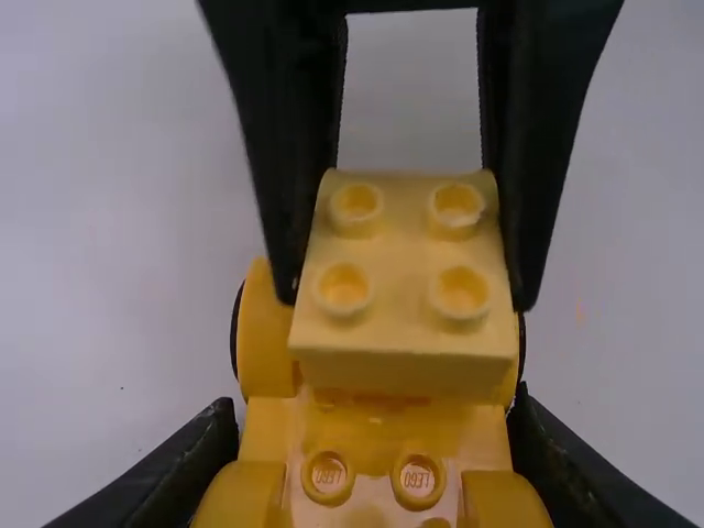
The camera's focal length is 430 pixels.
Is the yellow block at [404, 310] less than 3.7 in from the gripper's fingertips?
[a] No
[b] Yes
[b] Yes
